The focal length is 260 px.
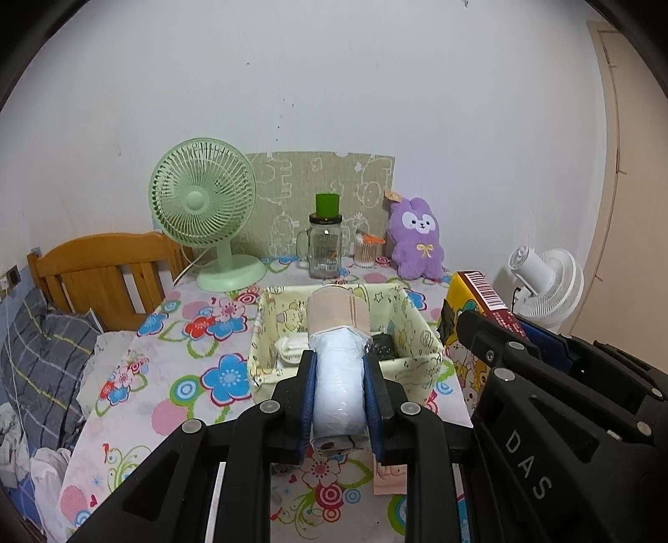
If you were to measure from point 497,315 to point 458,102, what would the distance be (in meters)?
0.715

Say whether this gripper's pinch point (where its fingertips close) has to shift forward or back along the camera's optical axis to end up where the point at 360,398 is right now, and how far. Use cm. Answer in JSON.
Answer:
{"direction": "back", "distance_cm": 3.3}

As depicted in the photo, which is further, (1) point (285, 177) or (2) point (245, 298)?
(1) point (285, 177)

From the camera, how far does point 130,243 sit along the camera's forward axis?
1.862 feet

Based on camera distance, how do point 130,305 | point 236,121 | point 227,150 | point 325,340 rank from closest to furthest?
point 325,340, point 227,150, point 236,121, point 130,305

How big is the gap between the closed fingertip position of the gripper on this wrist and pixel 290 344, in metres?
0.171

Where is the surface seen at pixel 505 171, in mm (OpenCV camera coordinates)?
(532, -382, 617)

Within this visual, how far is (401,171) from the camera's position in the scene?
610mm

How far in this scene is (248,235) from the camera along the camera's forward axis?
0.652 metres

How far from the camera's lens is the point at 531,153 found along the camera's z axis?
583 mm

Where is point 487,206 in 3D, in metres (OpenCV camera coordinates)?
(0.474, -0.270, 0.675)

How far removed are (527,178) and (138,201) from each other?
122.1cm

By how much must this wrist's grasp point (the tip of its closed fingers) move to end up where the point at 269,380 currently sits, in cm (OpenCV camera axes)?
(-5.8, 4.2, 7.8)

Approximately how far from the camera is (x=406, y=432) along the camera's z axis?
6.8 centimetres

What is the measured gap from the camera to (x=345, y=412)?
0.090 m

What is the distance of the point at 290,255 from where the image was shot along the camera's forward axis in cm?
69.3

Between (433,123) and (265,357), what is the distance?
2.232 feet

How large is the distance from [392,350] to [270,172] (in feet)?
1.667

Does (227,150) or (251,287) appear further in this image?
(251,287)

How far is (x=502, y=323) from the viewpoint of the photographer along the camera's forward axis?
0.346 ft

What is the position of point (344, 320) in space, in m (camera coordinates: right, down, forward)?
(0.004, 0.014, 0.128)

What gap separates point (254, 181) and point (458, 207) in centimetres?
57.3

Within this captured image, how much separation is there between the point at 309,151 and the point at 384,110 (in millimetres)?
223

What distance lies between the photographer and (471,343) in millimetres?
111

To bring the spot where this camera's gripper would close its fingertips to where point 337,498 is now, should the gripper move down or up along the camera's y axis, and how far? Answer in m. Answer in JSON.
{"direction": "down", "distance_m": 0.164}

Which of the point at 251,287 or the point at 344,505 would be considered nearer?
the point at 344,505

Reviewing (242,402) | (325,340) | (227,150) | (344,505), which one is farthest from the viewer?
(227,150)
